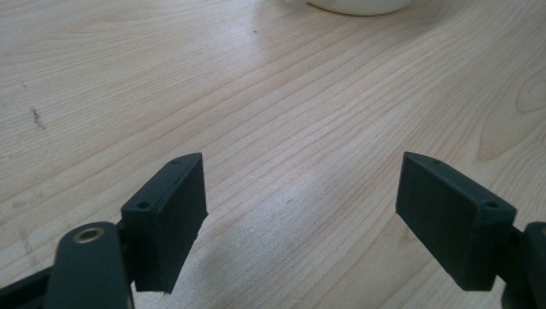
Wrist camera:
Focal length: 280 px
Ranking the spot at [180, 198] and the spot at [75, 61] by depth, the farther comes out as the spot at [75, 61].
The distance between the lens and the spot at [1, 179] is 13.7 cm.
When the spot at [457, 68] and the spot at [466, 247] are compared by distance to the camera, the closer is the spot at [466, 247].
